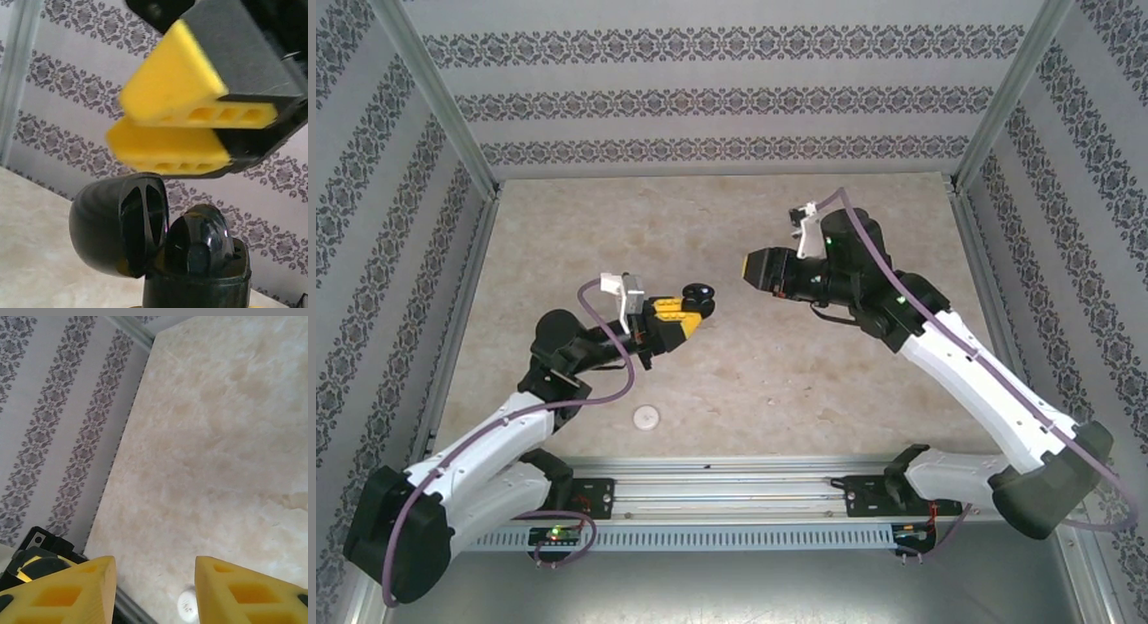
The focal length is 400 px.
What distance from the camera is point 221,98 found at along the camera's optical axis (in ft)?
0.47

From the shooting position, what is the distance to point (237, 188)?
29.60 inches

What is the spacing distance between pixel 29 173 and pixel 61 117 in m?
0.15

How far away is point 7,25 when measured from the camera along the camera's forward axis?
836 mm

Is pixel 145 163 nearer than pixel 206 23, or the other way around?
pixel 206 23

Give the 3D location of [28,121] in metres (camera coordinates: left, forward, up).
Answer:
(0.272, 0.900, 0.068)

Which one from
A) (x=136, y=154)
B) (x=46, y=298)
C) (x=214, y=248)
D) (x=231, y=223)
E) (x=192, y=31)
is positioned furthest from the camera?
(x=231, y=223)

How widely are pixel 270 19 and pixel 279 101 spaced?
47 millimetres

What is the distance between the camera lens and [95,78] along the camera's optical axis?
32.60 inches

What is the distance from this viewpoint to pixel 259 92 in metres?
0.15

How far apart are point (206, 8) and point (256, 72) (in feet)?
0.11

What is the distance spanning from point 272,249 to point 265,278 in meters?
0.06

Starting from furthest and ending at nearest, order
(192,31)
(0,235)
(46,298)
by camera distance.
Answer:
1. (0,235)
2. (46,298)
3. (192,31)

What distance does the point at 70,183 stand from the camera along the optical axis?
884 mm

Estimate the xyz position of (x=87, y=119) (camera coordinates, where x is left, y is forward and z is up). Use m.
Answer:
(0.136, 0.847, 0.071)

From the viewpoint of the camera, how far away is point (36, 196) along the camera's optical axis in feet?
2.54

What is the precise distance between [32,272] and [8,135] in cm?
44.1

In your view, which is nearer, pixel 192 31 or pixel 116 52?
pixel 192 31

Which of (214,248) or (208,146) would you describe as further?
(208,146)

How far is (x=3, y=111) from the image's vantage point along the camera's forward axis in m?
0.89

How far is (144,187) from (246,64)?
84mm

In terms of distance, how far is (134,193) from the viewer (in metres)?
0.09

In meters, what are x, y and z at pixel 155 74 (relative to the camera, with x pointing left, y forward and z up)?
(-0.001, 0.153, 0.030)
